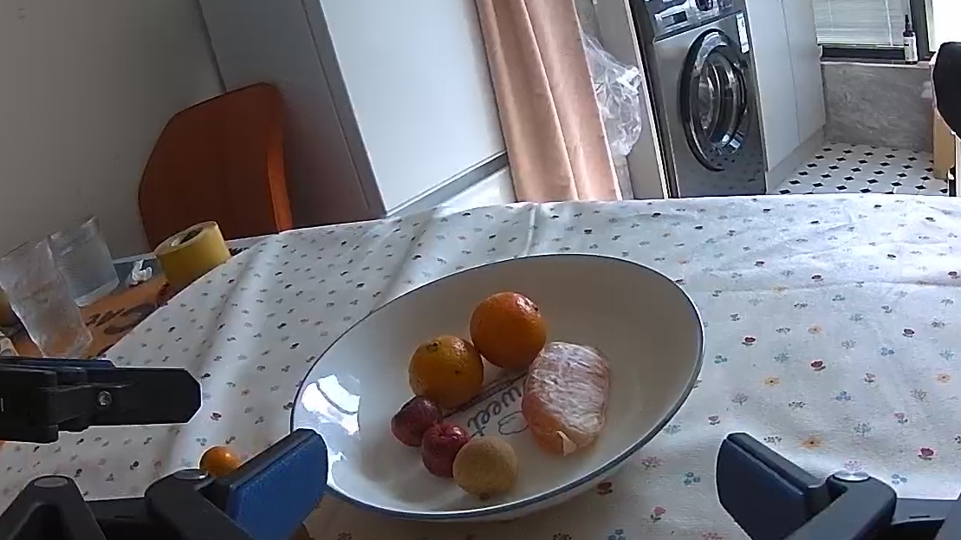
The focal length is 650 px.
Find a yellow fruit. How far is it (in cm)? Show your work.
Position in the image: (485, 465)
Edges: (453, 467), (518, 467)
Span in the image = 518 - 453 = 65 px
Real span: about 2.8 cm
Distance from the camera = focal length * real span / span in the image = 650 * 2.8 / 65 = 28.0 cm
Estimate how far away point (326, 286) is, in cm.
54.3
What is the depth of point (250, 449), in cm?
35.3
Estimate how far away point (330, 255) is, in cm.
61.6
